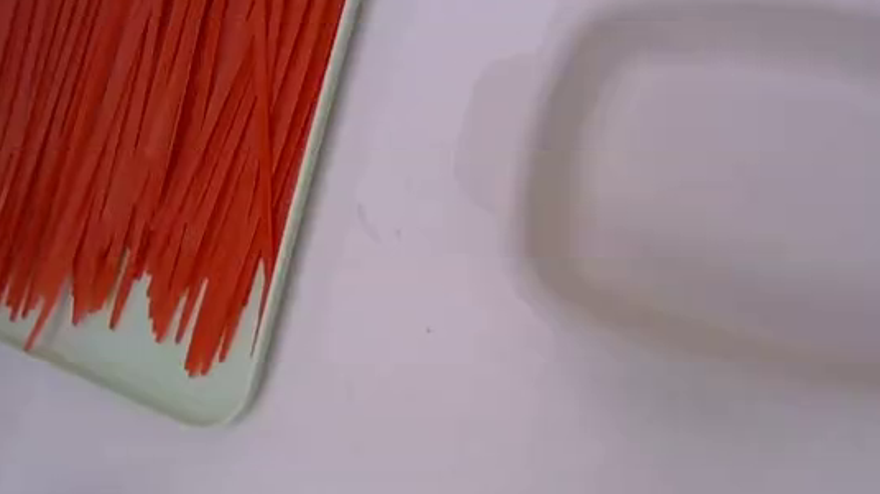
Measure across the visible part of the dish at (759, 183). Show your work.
Physical size ≈ 14.5 cm
Opposite edges: (759, 358), (800, 5)
Size in pixels = √((800 − 759)² + (358 − 5)²) = 355 px
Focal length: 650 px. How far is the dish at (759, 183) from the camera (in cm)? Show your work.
Distance from the camera = focal length × physical size ÷ size in pixels = 650 × 14.5 ÷ 355 = 26.5 cm
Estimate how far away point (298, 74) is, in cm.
31.4
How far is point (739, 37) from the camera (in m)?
0.266
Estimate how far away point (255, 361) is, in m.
0.328
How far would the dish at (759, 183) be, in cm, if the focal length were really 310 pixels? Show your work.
Distance from the camera = focal length × physical size ÷ size in pixels = 310 × 14.5 ÷ 355 = 12.7 cm
